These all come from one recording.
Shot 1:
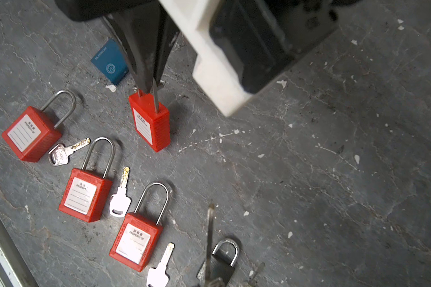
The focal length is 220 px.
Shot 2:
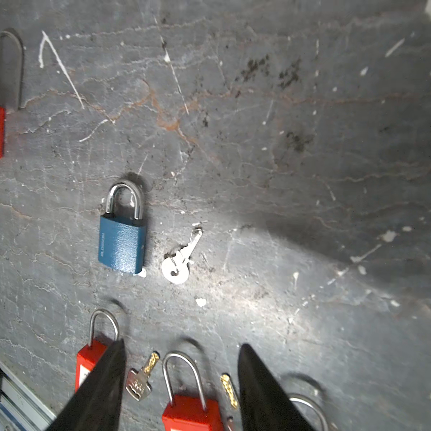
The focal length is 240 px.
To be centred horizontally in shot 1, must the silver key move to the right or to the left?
right
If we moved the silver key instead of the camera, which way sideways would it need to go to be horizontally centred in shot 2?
right
